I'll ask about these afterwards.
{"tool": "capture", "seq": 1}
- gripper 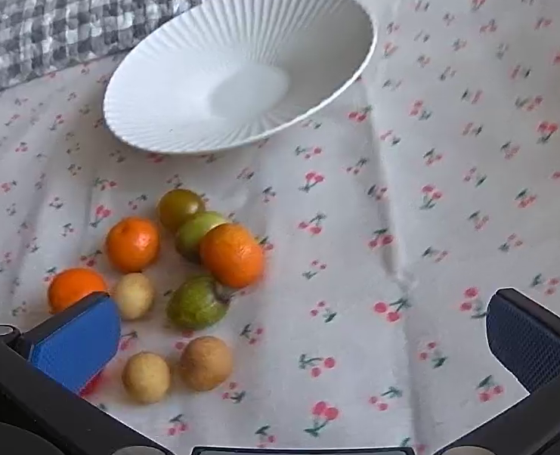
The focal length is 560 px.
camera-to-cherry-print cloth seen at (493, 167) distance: 32.3 centimeters
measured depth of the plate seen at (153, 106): 42.6 centimeters
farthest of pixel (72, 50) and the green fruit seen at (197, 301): Pixel (72, 50)
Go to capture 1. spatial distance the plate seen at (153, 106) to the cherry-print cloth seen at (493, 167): 25.7 centimeters
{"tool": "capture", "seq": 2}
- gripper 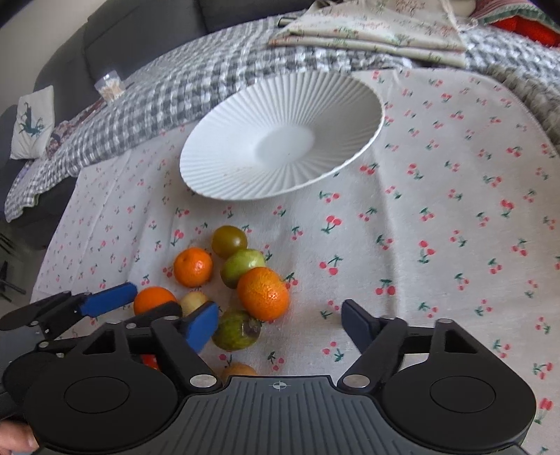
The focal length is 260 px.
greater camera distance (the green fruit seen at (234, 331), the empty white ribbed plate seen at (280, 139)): The empty white ribbed plate
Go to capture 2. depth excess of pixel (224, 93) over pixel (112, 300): 16.1 centimeters
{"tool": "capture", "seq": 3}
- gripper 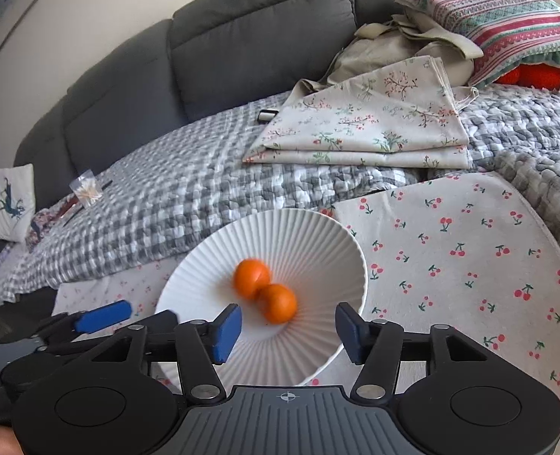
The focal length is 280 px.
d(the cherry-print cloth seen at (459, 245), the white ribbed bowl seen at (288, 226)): 17.7 centimeters
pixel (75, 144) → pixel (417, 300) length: 125.4 centimeters
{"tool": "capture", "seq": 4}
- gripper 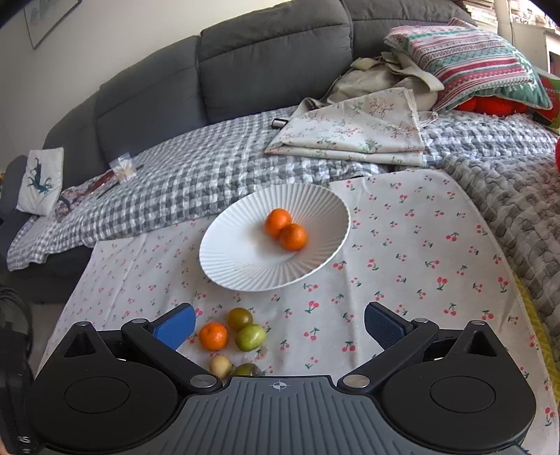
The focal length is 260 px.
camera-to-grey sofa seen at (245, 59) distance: 75.9 centimeters
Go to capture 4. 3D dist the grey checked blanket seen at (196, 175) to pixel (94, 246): 36.6 centimeters
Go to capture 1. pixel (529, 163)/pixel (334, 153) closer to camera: Pixel (529, 163)
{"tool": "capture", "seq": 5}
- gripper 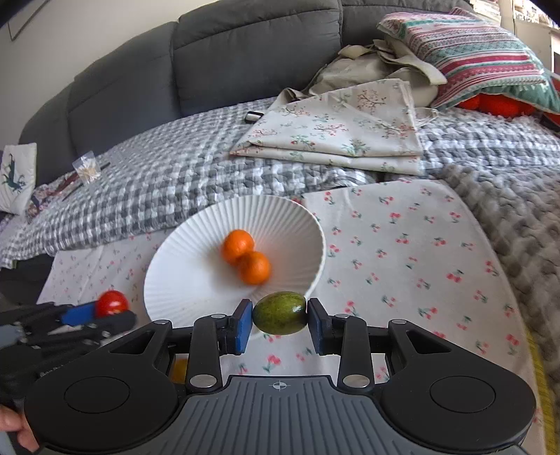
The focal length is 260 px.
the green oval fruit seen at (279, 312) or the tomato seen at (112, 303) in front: The green oval fruit
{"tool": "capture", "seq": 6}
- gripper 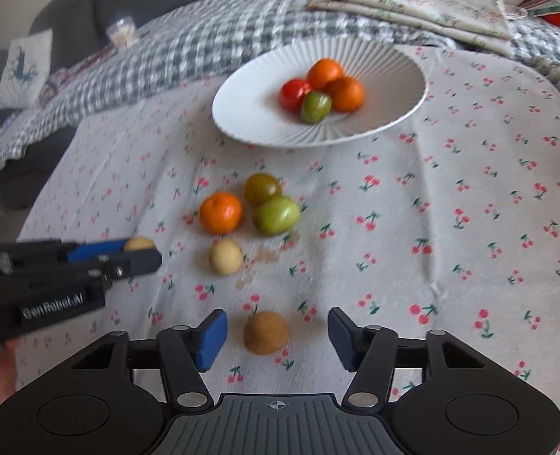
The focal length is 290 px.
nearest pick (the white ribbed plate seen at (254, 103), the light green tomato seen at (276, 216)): The light green tomato
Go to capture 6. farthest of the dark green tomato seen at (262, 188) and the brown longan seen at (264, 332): The dark green tomato
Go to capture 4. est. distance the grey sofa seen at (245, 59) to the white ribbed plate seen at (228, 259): 78.0 centimeters
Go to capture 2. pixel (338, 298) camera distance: 17.5 centimeters
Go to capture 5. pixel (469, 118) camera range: 37.0 centimeters
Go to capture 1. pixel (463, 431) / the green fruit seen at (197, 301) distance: 15.0 centimeters
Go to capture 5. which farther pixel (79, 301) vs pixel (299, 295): Pixel (79, 301)
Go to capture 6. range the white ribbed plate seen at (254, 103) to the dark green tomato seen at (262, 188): 12.6 centimeters
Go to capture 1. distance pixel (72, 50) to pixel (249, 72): 21.8 centimeters
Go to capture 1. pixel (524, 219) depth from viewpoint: 29.2 centimeters
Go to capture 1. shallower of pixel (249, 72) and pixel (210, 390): Pixel (210, 390)
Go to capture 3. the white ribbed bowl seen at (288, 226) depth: 30.4 centimeters
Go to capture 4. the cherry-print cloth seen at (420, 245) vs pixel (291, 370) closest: Pixel (291, 370)
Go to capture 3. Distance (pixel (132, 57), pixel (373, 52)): 80.6 centimeters
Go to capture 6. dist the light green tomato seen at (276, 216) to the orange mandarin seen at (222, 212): 4.4 centimeters
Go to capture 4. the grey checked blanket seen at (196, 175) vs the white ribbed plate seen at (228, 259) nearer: The white ribbed plate
